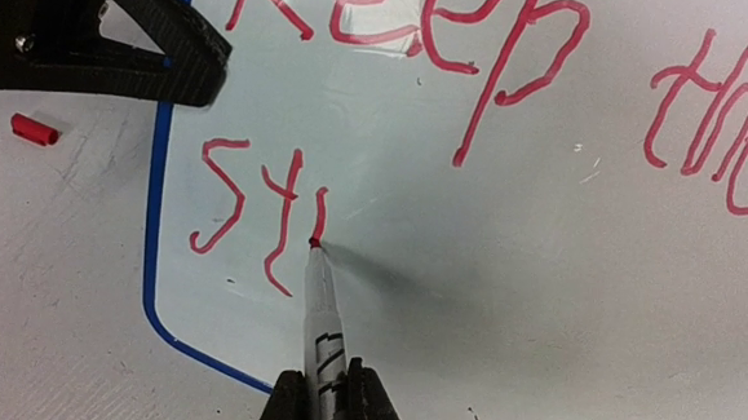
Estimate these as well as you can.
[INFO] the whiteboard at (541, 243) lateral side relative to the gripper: right
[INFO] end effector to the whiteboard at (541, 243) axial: 4.1 cm
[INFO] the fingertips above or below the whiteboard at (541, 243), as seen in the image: below
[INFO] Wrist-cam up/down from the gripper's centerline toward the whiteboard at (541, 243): up
